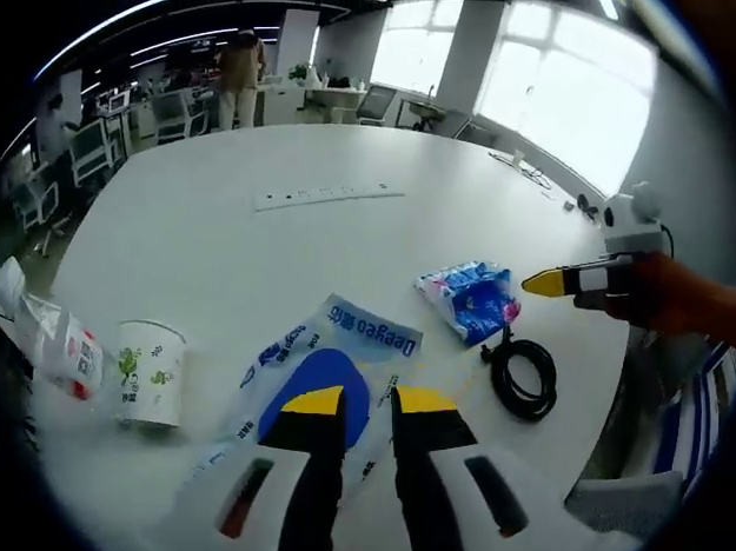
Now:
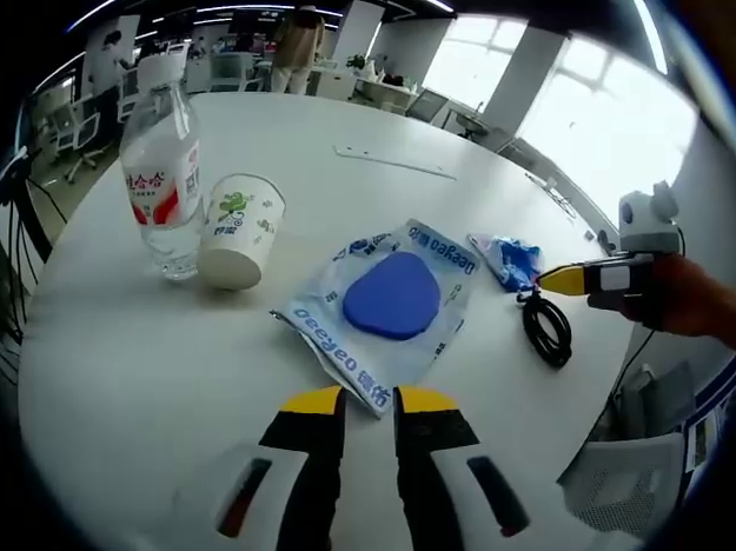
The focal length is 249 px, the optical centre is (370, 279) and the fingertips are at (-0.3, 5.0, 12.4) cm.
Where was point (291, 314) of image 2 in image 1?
[207, 463]
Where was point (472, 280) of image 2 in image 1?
[415, 360]
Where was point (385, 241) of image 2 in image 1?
[300, 339]
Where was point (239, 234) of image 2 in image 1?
[139, 401]
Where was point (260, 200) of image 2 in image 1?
[149, 351]
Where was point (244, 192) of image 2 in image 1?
[132, 347]
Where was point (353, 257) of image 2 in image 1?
[267, 369]
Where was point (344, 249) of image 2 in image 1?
[251, 367]
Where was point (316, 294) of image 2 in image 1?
[228, 434]
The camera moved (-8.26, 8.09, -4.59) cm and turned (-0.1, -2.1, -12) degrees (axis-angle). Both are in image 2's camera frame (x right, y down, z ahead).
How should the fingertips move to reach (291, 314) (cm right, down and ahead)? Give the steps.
In image 1: (207, 463)
Lens distortion: too large to triangulate
Depth by eye ≈ 15.9 cm
Right of the camera ≈ -5.3 cm
Down from the camera ≈ 2.4 cm
From the fingertips = (right, down, depth) - fingertips = (-5.3, 2.4, 15.9) - (-0.3, 5.0, 12.4) = (-5.0, -2.6, 3.5) cm
Between the fingers? no
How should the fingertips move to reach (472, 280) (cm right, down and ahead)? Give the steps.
In image 1: (415, 360)
Lens distortion: small
Corrected for the turn = (415, 360) rotated by (0.1, 2.1, 12) degrees = (406, 369)
Shift in y = 369 - 280 = 89 px
Pixels from centre = 369 - 279 = 90 px
Depth = (focal length × move down - pixels from centre × move ahead) / shift = (249 × 8.09 - 90 × (-4.59)) / 89 = (2014.41 - (-413.1)) / 89 = 2427.51 / 89 = 27.3 cm
Right of the camera ≈ 11.9 cm
Down from the camera ≈ 0.2 cm
From the fingertips = (right, down, depth) - fingertips = (11.9, 0.2, 27.3) - (-0.3, 5.0, 12.4) = (12.2, -4.8, 14.9) cm
Between the fingers? no
